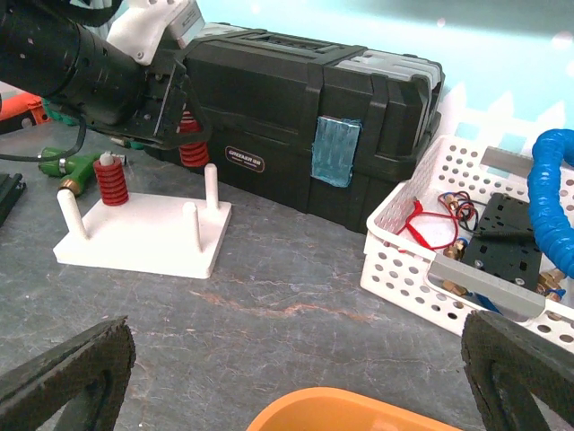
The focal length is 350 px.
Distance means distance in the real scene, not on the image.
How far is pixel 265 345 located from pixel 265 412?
0.352 feet

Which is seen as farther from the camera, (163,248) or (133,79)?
(163,248)

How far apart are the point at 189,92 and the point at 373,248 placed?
0.208 meters

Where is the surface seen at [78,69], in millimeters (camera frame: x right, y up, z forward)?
(-127, 89, 213)

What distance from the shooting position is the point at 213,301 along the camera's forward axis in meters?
0.323

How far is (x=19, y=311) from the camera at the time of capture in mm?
298

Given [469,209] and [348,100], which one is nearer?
[348,100]

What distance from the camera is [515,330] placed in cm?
7.7

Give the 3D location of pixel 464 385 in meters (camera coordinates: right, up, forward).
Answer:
(0.142, -0.135, 0.272)

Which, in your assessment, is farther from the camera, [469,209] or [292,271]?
[469,209]

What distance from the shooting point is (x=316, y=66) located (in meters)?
0.355

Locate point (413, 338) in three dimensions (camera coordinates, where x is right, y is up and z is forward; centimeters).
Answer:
(11.4, -10.9, 30.5)

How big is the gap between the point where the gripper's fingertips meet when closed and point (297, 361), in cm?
20.3

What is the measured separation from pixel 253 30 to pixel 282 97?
0.199 meters

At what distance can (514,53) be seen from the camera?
16.72 inches

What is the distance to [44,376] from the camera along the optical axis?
0.220ft

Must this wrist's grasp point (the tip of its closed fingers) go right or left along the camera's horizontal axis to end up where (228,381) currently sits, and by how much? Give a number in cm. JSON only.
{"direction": "left", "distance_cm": 4.4}

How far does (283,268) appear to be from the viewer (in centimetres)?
36.6

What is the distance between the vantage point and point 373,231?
0.293m

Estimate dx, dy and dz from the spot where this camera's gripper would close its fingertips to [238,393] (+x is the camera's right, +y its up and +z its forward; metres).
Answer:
(-0.035, -0.100, 0.160)

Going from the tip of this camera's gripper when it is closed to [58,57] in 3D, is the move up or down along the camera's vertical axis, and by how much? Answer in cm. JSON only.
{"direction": "up", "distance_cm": 12.5}

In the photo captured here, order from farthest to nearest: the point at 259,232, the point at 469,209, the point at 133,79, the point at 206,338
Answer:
the point at 469,209 → the point at 259,232 → the point at 206,338 → the point at 133,79

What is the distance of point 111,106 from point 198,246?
0.155m

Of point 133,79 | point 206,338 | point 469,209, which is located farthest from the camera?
point 469,209

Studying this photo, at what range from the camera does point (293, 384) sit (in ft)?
0.866

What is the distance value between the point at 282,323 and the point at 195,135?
7.53 inches

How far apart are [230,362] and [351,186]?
8.63 inches
